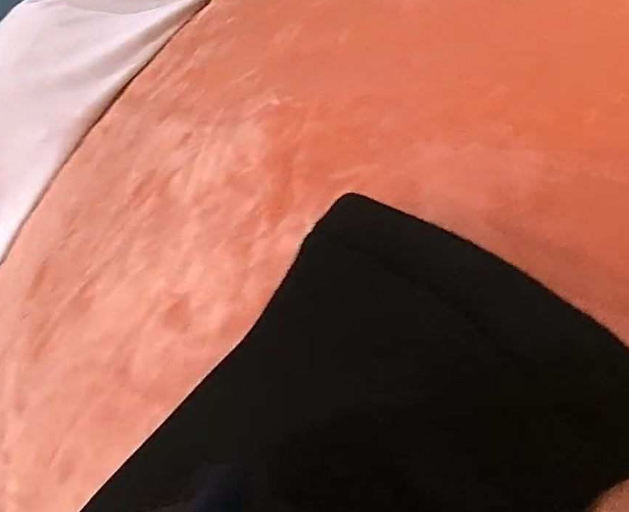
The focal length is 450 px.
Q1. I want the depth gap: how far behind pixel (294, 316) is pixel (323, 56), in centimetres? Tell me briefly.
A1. Pixel (323, 56) sits 14.3 cm further back.

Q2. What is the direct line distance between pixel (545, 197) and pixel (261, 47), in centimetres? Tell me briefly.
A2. My estimate is 34.8 cm.

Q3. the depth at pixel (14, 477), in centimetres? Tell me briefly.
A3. 25.9 cm, roughly.

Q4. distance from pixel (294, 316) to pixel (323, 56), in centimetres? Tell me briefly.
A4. My estimate is 21.8 cm.

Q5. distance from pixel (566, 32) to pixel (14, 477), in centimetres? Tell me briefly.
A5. About 45.1 cm.

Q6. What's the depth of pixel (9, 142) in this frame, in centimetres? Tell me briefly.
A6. Around 75.0 cm.

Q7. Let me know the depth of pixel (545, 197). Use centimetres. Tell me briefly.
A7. It's roughly 13.4 cm from the lens.

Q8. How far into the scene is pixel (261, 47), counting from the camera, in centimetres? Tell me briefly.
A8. 40.2 cm from the camera.

